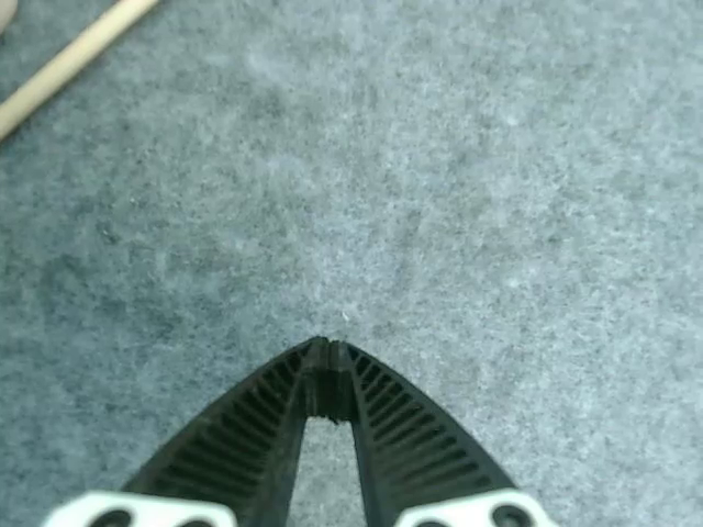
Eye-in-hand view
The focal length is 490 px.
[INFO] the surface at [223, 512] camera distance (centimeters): 7.2
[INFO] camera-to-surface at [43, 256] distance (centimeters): 12.9
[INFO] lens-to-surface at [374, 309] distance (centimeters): 13.8
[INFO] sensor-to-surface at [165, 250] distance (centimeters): 13.2
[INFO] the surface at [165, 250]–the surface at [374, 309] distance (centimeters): 5.8
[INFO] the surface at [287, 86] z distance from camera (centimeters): 14.0
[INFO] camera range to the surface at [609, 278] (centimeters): 14.8
